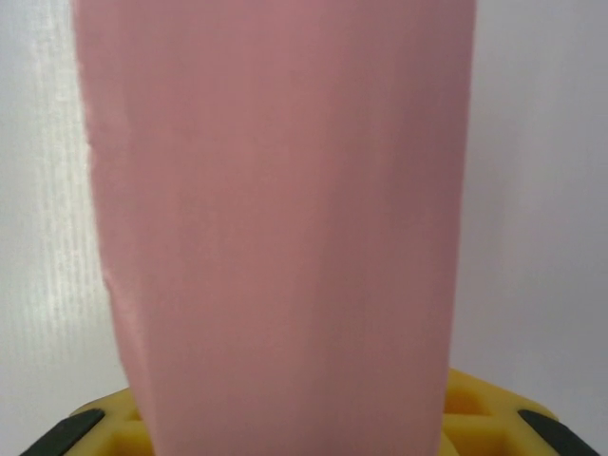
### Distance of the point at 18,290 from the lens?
14.2 cm

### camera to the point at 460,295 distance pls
15.3 cm

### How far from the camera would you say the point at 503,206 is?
14.6 cm

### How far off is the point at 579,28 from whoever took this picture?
13.2 cm

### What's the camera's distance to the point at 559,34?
13.2 cm

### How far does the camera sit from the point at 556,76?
13.5 cm

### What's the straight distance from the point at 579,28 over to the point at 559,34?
0.7 cm

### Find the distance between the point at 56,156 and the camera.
13.1 cm

